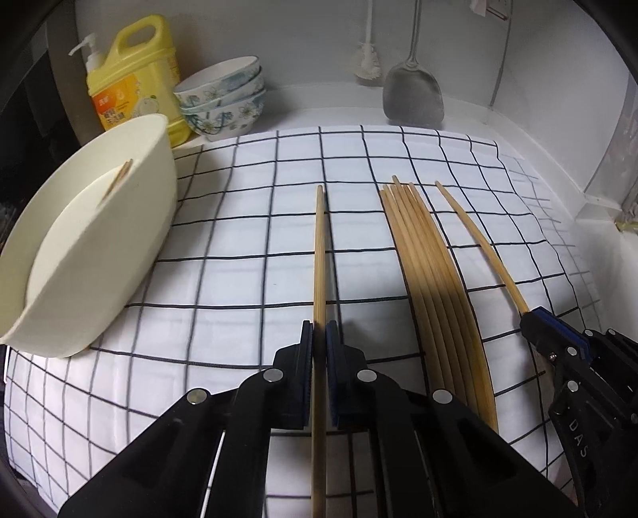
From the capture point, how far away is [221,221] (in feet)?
0.624

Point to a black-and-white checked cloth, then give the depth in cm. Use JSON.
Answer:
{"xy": [239, 247], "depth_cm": 17.5}

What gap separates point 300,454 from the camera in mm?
100

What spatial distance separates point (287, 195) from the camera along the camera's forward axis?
0.206 metres

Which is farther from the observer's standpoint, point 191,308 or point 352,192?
point 352,192

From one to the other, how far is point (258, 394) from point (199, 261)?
13.2cm

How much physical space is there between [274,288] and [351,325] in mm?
54

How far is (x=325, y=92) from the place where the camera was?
0.316 meters

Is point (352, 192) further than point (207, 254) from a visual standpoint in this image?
Yes

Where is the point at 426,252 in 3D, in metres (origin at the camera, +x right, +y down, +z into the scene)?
(0.079, -0.010, 0.169)

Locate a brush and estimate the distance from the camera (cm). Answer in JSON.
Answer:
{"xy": [367, 60], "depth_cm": 26.3}

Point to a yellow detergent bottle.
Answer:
[132, 80]

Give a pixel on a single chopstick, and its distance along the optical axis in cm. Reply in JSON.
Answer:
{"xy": [319, 247], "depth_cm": 16.7}

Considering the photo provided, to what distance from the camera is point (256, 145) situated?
24.1cm

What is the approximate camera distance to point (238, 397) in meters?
0.063

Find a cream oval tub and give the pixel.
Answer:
(100, 239)

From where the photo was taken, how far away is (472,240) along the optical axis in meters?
0.177

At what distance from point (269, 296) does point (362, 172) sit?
15.0 cm

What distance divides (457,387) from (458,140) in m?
0.271

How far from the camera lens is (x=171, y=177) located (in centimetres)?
17.2

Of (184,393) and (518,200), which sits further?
(518,200)

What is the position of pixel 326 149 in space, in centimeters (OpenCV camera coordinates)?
(0.8, -12.2, 23.7)

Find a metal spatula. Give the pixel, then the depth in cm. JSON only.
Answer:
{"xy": [413, 96], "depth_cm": 25.3}
